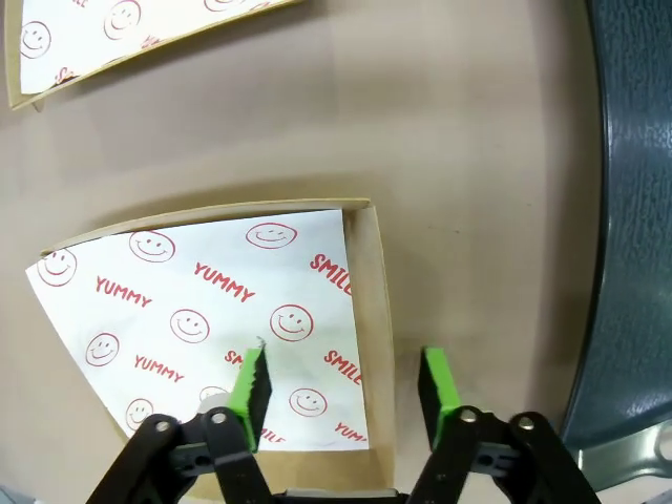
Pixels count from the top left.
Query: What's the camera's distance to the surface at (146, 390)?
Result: Its depth is about 161 millimeters.
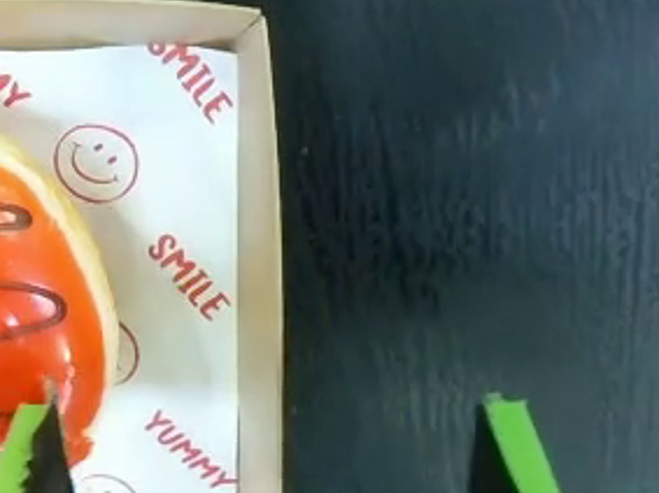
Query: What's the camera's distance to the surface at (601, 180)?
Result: Its depth is about 180 millimeters.
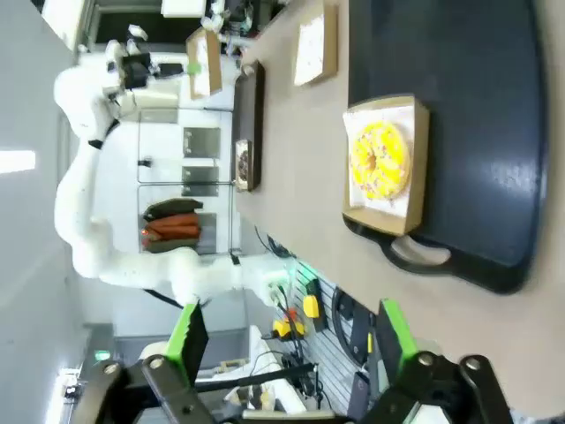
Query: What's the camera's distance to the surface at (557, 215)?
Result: Its depth is about 188 millimeters.
